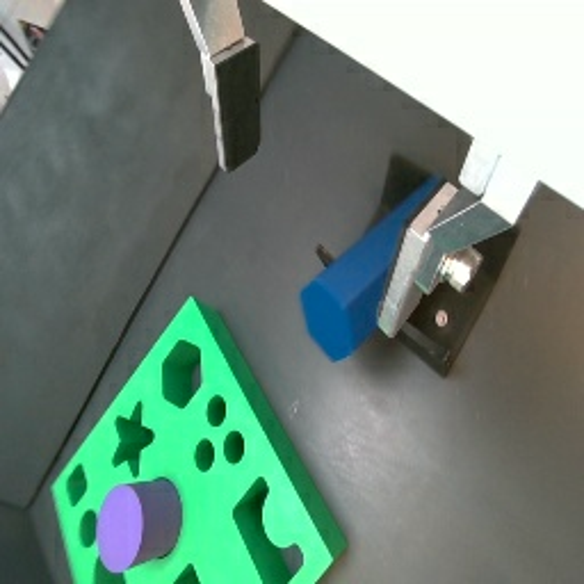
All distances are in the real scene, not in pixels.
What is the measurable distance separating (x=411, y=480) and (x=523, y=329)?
0.13 metres

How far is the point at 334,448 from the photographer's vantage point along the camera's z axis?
33.4cm

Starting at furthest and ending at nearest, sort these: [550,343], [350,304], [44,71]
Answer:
[44,71] → [550,343] → [350,304]

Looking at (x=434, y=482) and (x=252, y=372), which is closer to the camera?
(x=434, y=482)

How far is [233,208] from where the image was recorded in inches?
17.39

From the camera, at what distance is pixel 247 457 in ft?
1.02

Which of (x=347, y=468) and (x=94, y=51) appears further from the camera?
(x=94, y=51)

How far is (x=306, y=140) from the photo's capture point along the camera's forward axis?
1.383ft

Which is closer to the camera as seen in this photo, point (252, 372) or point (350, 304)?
point (350, 304)

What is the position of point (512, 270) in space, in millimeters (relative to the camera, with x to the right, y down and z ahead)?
(197, -16, 307)

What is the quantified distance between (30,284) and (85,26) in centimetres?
23.2

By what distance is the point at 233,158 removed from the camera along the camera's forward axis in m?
0.17

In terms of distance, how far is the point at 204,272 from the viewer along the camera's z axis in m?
0.44

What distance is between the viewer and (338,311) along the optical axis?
0.23 metres

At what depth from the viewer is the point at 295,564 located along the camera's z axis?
0.32 metres

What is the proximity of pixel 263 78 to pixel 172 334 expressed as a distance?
26.7 cm

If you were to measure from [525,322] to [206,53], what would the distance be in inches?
11.48

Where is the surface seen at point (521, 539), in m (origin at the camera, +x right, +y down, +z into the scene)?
(0.177, 0.138, 0.265)

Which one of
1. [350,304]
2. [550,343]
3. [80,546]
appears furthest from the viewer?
[80,546]

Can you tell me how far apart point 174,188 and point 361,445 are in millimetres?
317

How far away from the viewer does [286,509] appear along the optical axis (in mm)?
289

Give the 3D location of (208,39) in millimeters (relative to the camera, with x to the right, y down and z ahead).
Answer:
(-30, -75, 140)

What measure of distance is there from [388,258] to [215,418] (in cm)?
20.3
